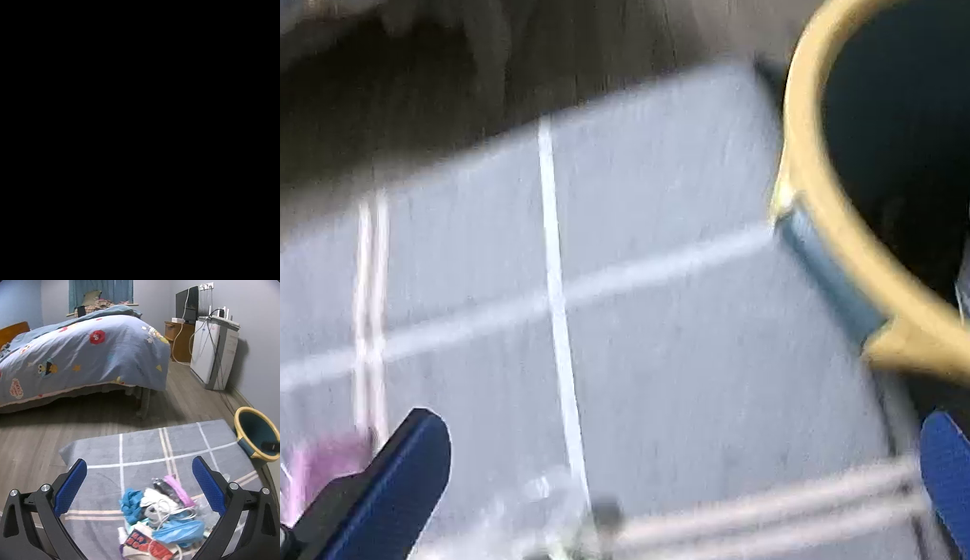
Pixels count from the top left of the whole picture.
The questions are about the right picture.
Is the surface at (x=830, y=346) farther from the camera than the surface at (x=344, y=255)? no
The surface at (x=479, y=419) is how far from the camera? approx. 279mm
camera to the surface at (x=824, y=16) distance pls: approx. 266mm
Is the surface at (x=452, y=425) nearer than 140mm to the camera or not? no
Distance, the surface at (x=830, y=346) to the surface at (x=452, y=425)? approx. 186mm
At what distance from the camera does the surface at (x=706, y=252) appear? approx. 271mm
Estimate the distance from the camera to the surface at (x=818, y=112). approx. 246mm
